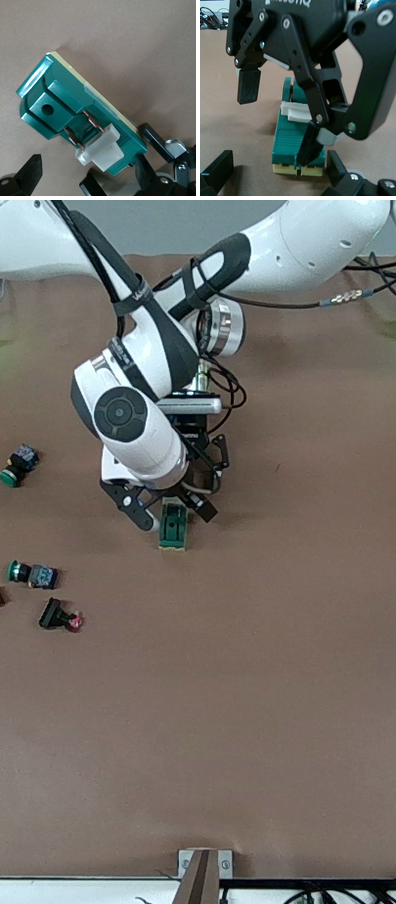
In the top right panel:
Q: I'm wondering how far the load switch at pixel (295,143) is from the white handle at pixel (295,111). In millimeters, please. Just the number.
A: 27
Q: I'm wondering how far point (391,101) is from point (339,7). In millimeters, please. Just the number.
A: 54
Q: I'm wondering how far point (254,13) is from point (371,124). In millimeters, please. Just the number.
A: 110
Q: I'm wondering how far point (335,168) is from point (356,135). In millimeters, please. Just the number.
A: 52
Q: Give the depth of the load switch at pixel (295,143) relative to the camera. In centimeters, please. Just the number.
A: 13.4
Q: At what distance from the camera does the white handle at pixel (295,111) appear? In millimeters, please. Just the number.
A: 141
